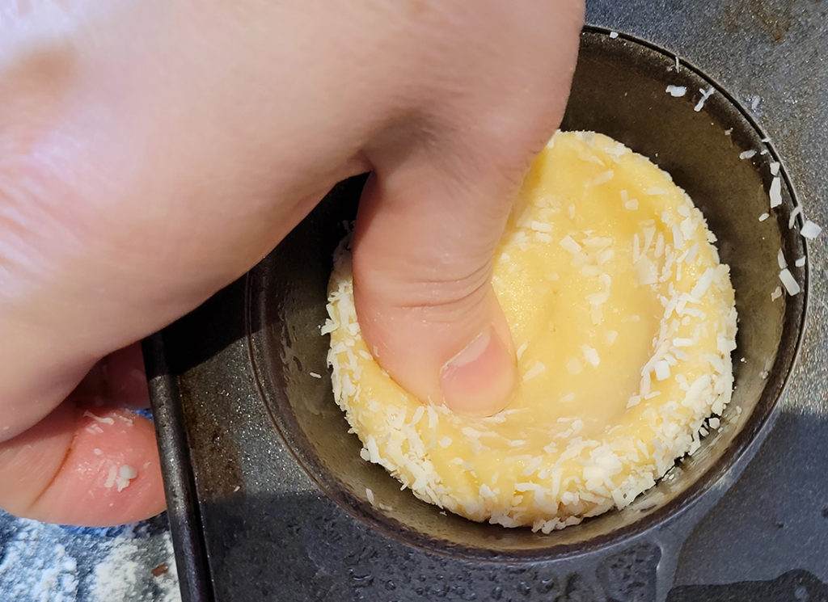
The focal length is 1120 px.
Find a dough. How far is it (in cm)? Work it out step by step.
Pixel: (575, 347)
Endpoints: (425, 499), (697, 212)
Apparent size = √((697 − 425)² + (499 − 212)²) = 395 px
Actual size ≈ 6.3 cm
Distance from the camera = focal length × actual size / apparent size = 1120 × 6.3 / 395 = 17.9 cm
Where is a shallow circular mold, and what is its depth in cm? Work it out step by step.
Pixel: (743, 243)
Endpoints: (300, 462), (788, 181)
Apparent size = √((788 − 300)² + (462 − 181)²) = 563 px
Actual size ≈ 9.0 cm
Distance from the camera = focal length × actual size / apparent size = 1120 × 9.0 / 563 = 17.9 cm
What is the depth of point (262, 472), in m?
0.171
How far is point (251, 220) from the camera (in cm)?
13.8
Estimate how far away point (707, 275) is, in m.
0.177
